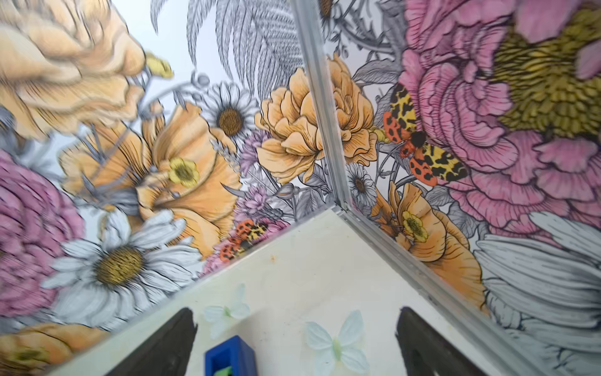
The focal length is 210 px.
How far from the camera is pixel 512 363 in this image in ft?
0.96

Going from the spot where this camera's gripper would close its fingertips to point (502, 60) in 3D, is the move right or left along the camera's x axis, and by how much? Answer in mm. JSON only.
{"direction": "right", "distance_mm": 194}

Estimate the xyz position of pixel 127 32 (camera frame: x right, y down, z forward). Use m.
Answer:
(-0.279, -0.250, 0.349)

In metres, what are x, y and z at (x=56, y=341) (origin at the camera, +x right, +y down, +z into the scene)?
(-0.576, 0.330, 0.505)

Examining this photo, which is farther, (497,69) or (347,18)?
(347,18)

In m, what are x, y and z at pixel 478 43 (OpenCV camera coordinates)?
(0.182, -0.140, 0.209)

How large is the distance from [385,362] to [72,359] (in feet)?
2.18

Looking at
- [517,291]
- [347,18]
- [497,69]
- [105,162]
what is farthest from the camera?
[105,162]

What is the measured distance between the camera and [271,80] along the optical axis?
0.45m

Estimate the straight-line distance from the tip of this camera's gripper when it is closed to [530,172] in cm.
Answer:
27.2

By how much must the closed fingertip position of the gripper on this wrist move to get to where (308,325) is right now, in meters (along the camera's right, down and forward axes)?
(0.024, 0.177, 0.297)

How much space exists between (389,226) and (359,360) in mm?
252

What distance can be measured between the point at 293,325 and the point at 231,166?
0.34m

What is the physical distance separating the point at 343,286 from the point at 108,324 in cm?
59.2

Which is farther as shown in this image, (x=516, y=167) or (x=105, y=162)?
(x=105, y=162)

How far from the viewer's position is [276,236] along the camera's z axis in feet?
1.98

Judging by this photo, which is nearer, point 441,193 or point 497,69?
point 497,69

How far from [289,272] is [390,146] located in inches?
13.10

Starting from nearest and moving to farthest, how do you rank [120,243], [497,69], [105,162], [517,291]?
1. [497,69]
2. [517,291]
3. [105,162]
4. [120,243]

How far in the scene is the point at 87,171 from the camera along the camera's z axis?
400 mm

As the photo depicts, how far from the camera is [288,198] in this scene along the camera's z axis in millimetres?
587

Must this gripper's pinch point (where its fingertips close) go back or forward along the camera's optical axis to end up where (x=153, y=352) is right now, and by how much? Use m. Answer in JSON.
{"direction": "back", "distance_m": 0.027}

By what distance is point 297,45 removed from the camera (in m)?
0.44

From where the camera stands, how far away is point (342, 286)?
433 millimetres

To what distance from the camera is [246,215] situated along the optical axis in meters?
0.56

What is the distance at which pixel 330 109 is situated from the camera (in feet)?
1.59

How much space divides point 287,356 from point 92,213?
0.47m
